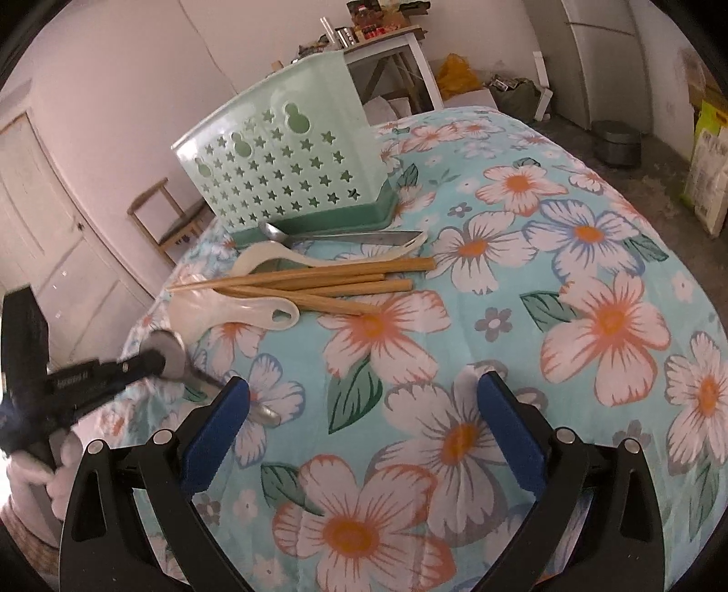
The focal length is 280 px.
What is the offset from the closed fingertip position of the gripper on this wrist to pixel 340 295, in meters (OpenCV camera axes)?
(-0.013, -0.040, 0.040)

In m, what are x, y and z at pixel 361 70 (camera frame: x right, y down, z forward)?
(0.008, -1.593, 1.448)

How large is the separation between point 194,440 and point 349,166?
0.185 metres

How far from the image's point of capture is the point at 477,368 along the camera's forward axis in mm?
106

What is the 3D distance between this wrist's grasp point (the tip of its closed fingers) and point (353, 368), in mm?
6

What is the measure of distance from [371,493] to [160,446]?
0.075 meters

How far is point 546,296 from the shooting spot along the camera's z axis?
0.110 meters

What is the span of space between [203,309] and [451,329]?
0.622 feet

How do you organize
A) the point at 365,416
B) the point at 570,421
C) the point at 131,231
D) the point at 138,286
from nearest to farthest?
the point at 570,421
the point at 365,416
the point at 131,231
the point at 138,286

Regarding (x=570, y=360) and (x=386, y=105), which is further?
(x=386, y=105)

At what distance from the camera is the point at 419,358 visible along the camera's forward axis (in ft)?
0.396

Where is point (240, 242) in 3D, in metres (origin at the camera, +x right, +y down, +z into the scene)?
(-0.132, -0.066, 0.286)

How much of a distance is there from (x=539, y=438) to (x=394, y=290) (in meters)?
0.109

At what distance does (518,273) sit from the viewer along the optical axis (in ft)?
0.410

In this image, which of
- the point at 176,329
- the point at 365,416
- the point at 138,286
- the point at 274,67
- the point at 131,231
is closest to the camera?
the point at 365,416

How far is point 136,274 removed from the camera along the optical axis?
4.367ft

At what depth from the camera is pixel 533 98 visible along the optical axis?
4.049 feet

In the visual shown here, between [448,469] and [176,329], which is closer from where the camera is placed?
[448,469]

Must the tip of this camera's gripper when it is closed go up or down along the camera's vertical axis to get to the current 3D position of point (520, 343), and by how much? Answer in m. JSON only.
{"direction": "up", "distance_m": 0.019}

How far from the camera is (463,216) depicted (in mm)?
171

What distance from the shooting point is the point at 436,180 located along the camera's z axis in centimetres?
21.7

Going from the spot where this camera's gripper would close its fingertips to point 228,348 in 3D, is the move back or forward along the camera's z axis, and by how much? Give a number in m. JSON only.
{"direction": "forward", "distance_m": 0.045}

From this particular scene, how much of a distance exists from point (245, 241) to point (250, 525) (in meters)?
0.265

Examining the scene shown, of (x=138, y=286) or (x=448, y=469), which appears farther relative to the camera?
(x=138, y=286)

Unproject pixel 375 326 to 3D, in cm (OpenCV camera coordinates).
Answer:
(0.8, 1.3, 14.3)

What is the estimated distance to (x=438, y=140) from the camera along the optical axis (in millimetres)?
254

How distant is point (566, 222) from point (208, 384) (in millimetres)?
247
